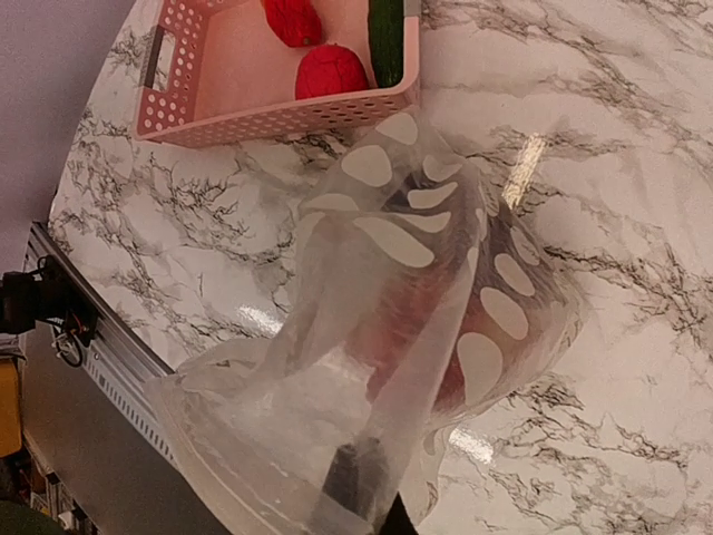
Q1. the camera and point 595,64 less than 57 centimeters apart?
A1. yep

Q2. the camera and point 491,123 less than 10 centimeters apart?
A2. nope

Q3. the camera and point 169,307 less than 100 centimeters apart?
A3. yep

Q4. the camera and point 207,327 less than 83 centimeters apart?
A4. yep

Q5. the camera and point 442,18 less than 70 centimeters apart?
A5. yep

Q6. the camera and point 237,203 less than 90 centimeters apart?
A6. yep

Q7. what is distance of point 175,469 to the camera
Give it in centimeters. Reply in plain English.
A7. The estimated depth of point 175,469 from the camera is 43 centimeters.

